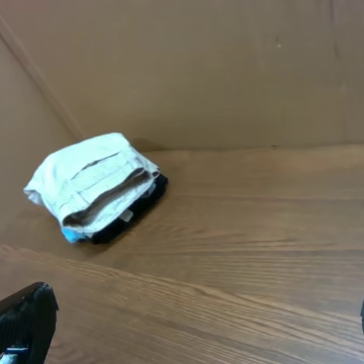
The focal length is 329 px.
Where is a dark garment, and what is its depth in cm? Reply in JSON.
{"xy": [136, 211], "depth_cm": 77.7}
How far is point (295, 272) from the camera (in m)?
0.538
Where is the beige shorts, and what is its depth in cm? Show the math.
Position in the image: (92, 176)
Opposite edges: (57, 218), (127, 140)
Size in pixels = sqrt((127 - 57)^2 + (218 - 140)^2) = 105 px
Real size: about 24.6 cm
Distance from the camera = focal length * real size / size in pixels = 329 * 24.6 / 105 = 77.1 cm
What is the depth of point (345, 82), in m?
0.612
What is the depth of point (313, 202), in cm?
62.7
